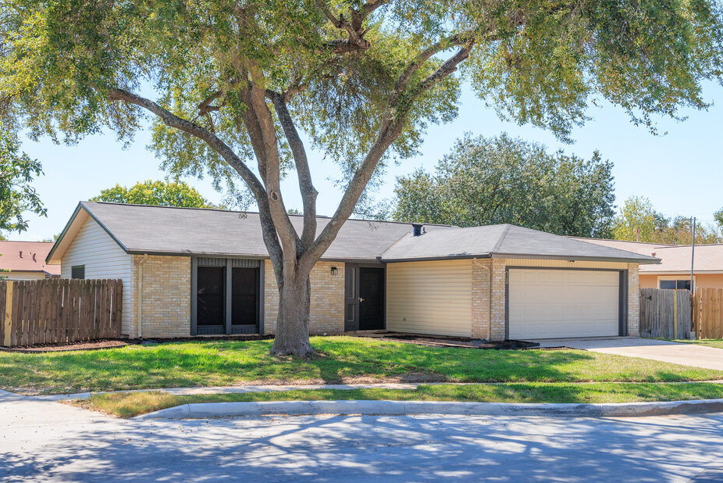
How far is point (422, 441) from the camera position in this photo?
8.36 metres

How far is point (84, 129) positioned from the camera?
48.5 feet

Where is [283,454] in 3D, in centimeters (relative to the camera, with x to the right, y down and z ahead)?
(-82, 223, 757)

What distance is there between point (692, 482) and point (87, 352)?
48.0 ft

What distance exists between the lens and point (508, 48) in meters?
15.4

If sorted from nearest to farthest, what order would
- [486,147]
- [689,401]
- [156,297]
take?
1. [689,401]
2. [156,297]
3. [486,147]

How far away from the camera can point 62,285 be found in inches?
777

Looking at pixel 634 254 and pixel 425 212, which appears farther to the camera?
pixel 425 212

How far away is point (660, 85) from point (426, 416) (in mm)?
8353

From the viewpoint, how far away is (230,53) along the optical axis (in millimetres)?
12752

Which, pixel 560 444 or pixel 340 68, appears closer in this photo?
pixel 560 444

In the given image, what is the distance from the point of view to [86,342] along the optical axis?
19874mm

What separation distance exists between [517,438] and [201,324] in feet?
47.9

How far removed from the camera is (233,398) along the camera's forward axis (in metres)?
10.5

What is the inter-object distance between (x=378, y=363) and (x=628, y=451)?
7665 mm

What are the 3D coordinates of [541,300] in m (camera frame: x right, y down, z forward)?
(5.42, 1.78, 21.81)

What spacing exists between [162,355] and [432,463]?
1005 centimetres

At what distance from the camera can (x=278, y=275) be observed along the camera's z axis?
627 inches

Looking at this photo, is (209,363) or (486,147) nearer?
(209,363)

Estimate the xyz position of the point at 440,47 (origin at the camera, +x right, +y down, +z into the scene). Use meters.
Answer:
(1.65, -4.04, 15.06)

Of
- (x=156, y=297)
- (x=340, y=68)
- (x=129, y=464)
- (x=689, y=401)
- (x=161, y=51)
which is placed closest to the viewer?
(x=129, y=464)

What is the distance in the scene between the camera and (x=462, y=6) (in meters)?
14.0

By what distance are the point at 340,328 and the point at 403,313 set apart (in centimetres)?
222
